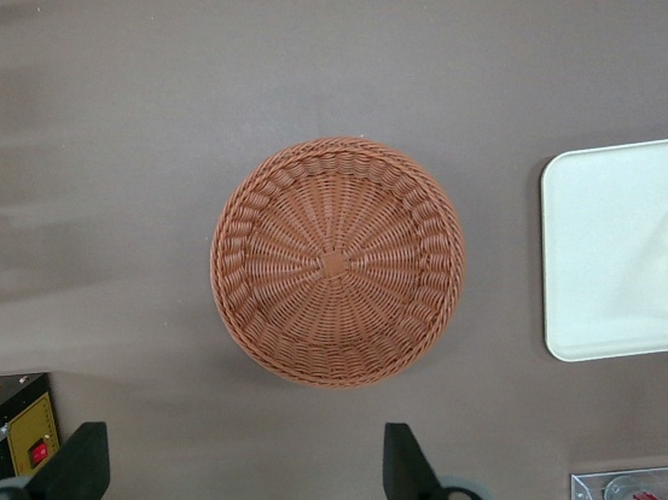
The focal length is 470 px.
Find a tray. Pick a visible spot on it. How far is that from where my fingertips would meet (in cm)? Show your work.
Where the fingertips would meet: at (250, 430), depth ~ 16.3 cm
Tray: at (604, 196), depth ~ 57.2 cm
Forward = object depth - fingertip depth = 57.2 - 16.3 = 40.9 cm
Right of the fingertips ~ 40.5 cm
Down from the fingertips ~ -15.6 cm
Straight-line distance = sqrt(forward**2 + right**2 + down**2) = sqrt(40.9**2 + 40.5**2 + (-15.6)**2) = 59.6 cm
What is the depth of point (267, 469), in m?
0.647
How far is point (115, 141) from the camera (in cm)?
57.7
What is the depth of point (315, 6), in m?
0.545
